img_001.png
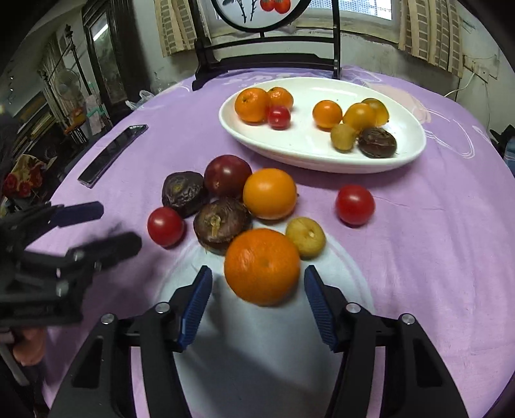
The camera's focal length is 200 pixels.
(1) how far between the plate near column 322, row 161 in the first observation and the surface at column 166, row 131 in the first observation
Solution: ~25.8 centimeters.
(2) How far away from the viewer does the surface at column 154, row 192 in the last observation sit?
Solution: ~19.1 centimeters.
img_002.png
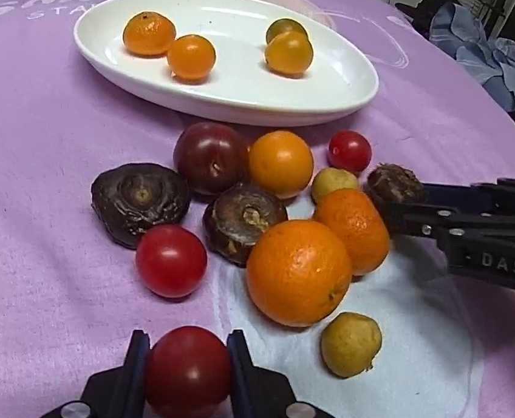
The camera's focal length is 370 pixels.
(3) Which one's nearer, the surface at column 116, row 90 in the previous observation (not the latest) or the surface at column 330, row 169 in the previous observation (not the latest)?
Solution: The surface at column 330, row 169 in the previous observation (not the latest).
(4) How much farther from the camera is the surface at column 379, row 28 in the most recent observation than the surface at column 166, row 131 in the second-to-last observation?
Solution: 22.7 centimeters.
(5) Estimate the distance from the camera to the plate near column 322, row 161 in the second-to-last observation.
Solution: ~13.4 centimeters.
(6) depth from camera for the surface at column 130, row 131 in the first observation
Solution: ~30.2 centimeters.
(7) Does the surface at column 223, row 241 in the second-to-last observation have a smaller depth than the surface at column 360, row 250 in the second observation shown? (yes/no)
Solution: Yes.
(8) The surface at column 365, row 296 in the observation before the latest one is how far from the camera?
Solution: ~10.8 centimeters.
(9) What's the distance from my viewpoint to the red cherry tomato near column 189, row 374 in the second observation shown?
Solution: ~9.4 centimeters.
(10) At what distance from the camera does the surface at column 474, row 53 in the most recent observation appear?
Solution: ~98.4 centimeters.
